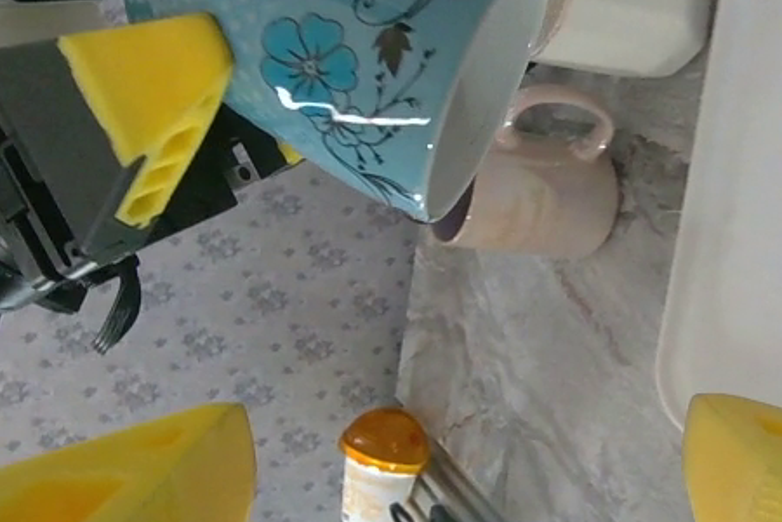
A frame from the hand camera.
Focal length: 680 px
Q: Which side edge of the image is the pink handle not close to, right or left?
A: Left
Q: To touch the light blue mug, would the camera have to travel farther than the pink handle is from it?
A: No
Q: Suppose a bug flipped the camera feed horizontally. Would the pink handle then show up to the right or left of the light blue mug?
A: Left
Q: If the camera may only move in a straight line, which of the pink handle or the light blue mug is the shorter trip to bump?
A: The light blue mug
